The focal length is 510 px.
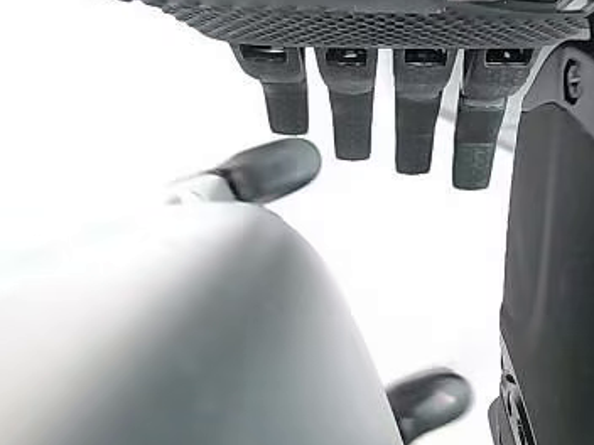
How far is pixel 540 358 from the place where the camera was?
0.080 meters

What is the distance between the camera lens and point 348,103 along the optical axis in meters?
0.144

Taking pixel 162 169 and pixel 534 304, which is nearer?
pixel 534 304

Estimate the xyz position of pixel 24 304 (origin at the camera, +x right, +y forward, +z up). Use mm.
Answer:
(-66, 142, -20)

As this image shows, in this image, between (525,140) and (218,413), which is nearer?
(525,140)

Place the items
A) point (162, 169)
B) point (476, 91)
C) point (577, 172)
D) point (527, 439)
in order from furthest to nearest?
point (162, 169), point (476, 91), point (527, 439), point (577, 172)

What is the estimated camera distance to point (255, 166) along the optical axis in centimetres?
54.9

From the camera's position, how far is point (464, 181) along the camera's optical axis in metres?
0.153

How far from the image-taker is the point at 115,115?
58.9 cm

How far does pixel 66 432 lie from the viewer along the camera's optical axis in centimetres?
10.9

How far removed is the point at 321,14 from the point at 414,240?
54.5cm

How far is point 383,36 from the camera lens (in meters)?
0.079

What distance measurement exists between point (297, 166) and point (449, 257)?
0.699 ft

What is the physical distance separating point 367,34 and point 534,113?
2.9 centimetres

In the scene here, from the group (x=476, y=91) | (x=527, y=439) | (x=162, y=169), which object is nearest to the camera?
(x=527, y=439)

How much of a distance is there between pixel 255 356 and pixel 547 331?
0.170 ft

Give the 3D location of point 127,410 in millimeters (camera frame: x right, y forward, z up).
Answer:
(-33, 112, -37)

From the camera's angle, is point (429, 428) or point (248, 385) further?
point (429, 428)

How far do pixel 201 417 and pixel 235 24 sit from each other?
0.256 ft

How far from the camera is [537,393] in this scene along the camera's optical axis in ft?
0.272

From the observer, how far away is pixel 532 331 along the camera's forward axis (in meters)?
0.081

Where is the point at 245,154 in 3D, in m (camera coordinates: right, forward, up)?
(-0.052, 0.562, 0.074)

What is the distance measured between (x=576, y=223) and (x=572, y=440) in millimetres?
35
